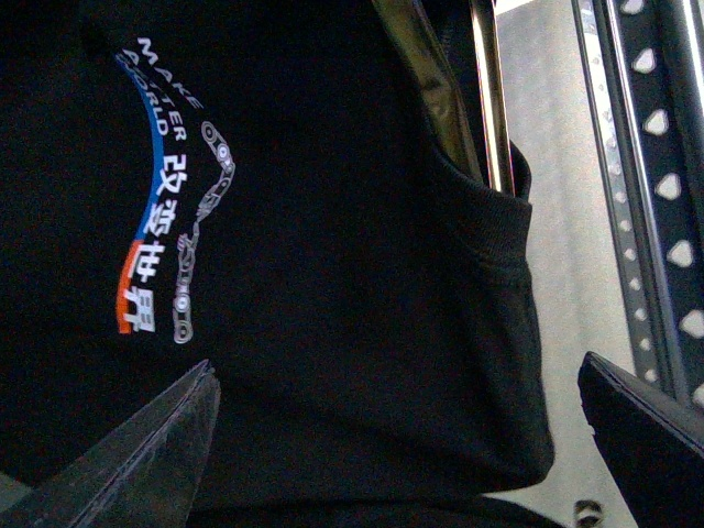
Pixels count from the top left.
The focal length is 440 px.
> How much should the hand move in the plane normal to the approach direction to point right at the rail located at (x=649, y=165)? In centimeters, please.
Go 25.3 centimeters right and 4.2 centimeters down.
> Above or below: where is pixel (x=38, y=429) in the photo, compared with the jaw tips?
Pixel (x=38, y=429) appears below the jaw tips in the photo.
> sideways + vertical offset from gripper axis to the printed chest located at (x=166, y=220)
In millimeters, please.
It's 139 millimeters left and 54 millimeters down.
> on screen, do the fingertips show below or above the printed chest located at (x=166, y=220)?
The fingertips appear below the printed chest located at (x=166, y=220) in the camera image.
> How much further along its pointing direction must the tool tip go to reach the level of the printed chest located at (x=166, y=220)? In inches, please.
Roughly 8.1 inches ahead of the tips.
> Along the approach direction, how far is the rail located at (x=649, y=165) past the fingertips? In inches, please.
The rail located at (x=649, y=165) is 11.9 inches ahead.
